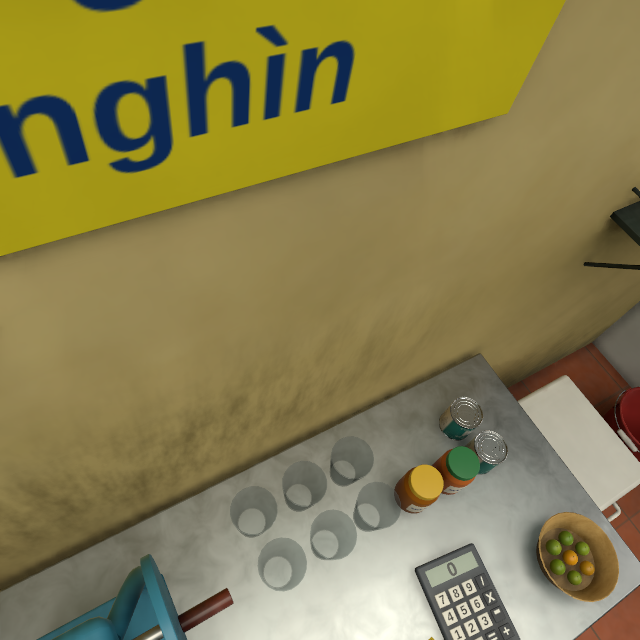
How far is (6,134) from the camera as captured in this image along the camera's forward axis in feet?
0.978

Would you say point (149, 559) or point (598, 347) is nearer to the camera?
point (149, 559)

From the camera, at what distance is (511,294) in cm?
112.8

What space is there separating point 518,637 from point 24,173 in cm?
113.0

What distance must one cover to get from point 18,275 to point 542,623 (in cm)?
112.7

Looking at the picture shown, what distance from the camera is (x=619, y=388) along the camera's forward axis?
2322 millimetres

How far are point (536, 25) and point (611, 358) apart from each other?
226.3cm

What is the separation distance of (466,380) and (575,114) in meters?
0.792

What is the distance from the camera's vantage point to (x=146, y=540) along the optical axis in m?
1.027

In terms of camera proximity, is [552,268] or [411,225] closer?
[411,225]

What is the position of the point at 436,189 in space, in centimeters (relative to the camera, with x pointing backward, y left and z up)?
(-61.6, -13.5, 15.1)

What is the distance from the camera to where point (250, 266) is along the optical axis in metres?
0.550

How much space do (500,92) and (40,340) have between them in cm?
48.3

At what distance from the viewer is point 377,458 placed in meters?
1.182

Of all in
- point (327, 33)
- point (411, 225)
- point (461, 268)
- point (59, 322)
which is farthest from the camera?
point (461, 268)

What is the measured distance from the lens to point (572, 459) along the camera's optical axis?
1602 mm

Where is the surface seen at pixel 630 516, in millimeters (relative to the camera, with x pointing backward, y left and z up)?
(-2017, -1180, -747)

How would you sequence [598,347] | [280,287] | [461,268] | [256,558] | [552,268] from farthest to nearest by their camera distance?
[598,347]
[552,268]
[256,558]
[461,268]
[280,287]

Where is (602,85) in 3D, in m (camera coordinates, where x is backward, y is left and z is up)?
(-0.617, -0.328, 0.272)

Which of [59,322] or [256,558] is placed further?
[256,558]

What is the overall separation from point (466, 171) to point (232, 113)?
343 millimetres

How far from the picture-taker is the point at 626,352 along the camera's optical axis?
2293 millimetres

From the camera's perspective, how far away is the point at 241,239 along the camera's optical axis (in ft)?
1.661
